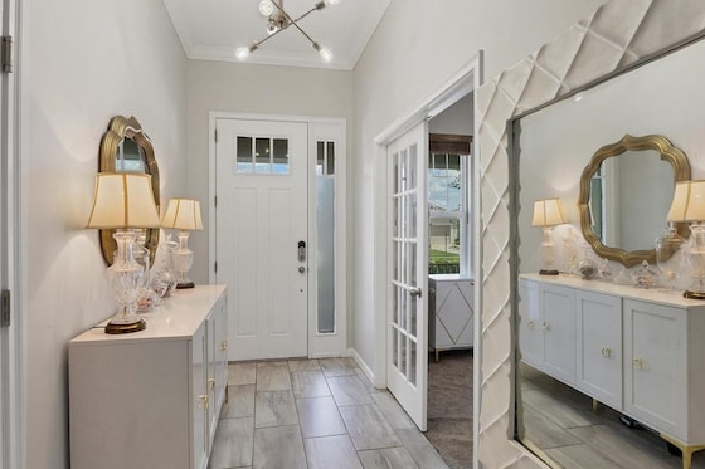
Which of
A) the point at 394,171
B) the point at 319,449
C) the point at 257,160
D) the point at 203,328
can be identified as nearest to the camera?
the point at 203,328

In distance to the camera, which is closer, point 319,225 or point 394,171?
point 394,171

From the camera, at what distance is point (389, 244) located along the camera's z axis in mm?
3268

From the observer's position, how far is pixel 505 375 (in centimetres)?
153

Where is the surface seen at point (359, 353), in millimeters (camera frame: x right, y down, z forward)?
(61, 1152, 3857)

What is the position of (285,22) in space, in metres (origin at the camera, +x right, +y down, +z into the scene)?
(-0.42, -1.32, 2.47)

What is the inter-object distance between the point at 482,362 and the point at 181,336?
1.26m

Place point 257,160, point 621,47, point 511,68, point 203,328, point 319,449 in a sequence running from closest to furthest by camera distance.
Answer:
point 621,47
point 511,68
point 203,328
point 319,449
point 257,160

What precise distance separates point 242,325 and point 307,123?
212 centimetres

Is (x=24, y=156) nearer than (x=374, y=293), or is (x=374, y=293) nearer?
(x=24, y=156)

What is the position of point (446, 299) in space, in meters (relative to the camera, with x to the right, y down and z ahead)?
(0.94, 0.66, 4.09)

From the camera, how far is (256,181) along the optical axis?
155 inches

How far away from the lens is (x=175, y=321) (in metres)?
1.84

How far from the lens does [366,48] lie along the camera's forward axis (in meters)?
3.62

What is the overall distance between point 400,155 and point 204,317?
72.5 inches

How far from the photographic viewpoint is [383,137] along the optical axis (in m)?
3.15

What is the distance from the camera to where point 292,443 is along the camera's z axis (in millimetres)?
2428

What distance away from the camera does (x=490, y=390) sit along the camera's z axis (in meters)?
1.63

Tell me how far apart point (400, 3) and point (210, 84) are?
79.3 inches

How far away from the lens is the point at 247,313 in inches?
155

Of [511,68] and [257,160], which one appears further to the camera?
[257,160]

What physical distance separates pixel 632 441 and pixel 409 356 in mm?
1809

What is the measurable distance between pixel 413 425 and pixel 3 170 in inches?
101
